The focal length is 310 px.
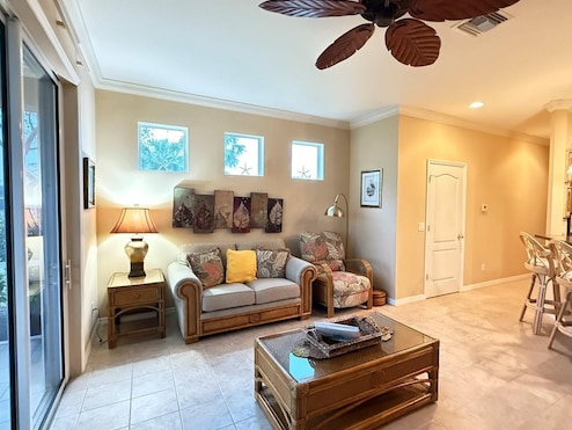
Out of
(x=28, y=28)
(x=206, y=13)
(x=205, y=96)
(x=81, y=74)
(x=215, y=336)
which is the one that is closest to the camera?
(x=28, y=28)

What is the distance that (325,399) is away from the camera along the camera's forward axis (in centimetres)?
173

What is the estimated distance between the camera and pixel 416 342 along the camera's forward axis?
82.1 inches

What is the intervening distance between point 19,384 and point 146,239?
2200 millimetres

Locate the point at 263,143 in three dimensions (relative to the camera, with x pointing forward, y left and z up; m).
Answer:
(4.37, 0.30, 1.02)

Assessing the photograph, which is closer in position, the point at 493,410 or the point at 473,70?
the point at 493,410

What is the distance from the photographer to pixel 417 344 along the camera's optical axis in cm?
205

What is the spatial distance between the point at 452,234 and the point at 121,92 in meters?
4.88

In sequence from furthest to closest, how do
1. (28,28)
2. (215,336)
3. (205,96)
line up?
1. (205,96)
2. (215,336)
3. (28,28)

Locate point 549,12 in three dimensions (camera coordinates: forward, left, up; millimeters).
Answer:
(1918, -1762, 1353)

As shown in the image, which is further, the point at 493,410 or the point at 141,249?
the point at 141,249

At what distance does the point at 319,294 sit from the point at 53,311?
2705 millimetres

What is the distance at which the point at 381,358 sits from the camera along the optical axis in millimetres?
1884

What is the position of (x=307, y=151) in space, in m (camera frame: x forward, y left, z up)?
(4.79, -0.36, 1.00)

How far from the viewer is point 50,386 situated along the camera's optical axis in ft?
7.70

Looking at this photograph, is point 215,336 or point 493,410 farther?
point 215,336

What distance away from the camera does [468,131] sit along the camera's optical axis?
15.2 feet

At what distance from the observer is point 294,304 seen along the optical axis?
3593 mm

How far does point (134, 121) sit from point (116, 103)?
0.25m

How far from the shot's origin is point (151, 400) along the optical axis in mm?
2260

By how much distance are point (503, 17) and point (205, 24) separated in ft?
6.91

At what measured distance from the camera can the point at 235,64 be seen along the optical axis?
294cm

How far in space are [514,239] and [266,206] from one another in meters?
4.52
